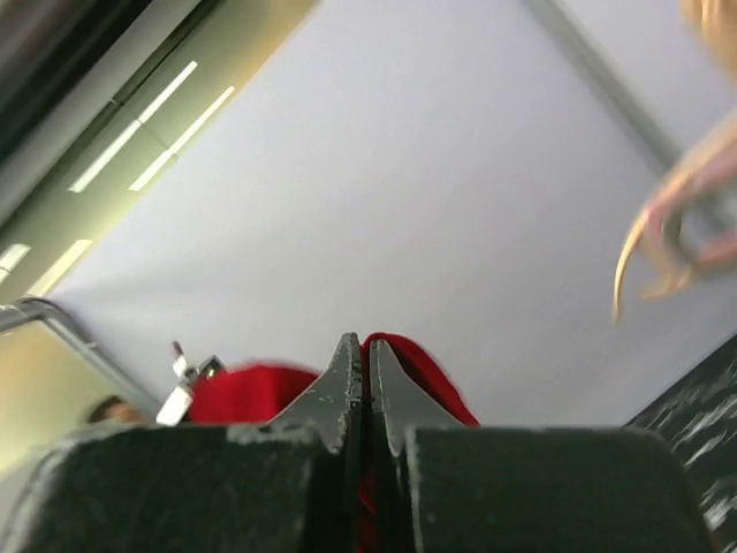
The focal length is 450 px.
Say the depth of the surface at (655,461). Answer: Estimated at 0.03 meters.
Compute the norm of the vector from the surface at (655,461) to the surface at (640,258). Answer: Roughly 0.97 meters.
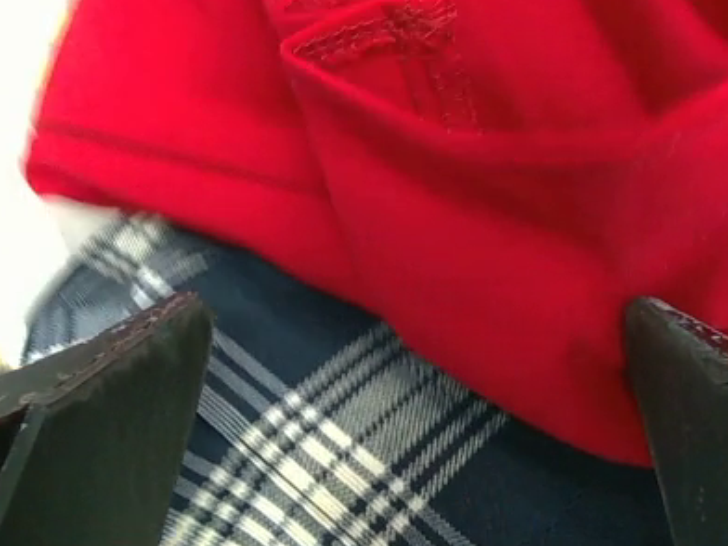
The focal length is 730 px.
Say the depth of the surface at (84,385). Answer: Estimated at 0.10 meters.
Compute the norm of the vector from the surface at (478,296) to the surface at (26,478). Answer: Roughly 0.08 meters.
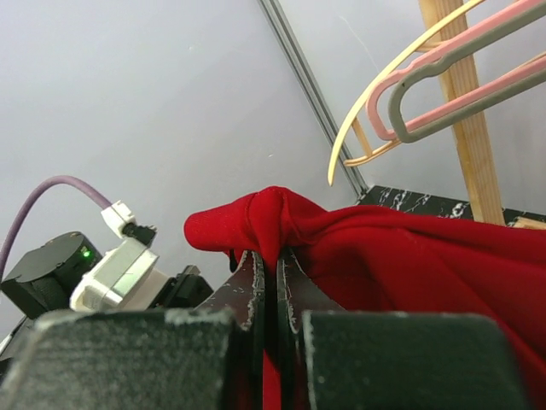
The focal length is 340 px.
Say the depth of the surface at (85,82). Answer: Estimated at 0.61 meters.
Compute the norm of the vector from the surface at (407,35) to the surface at (377,105). Answer: Roughly 0.31 meters.
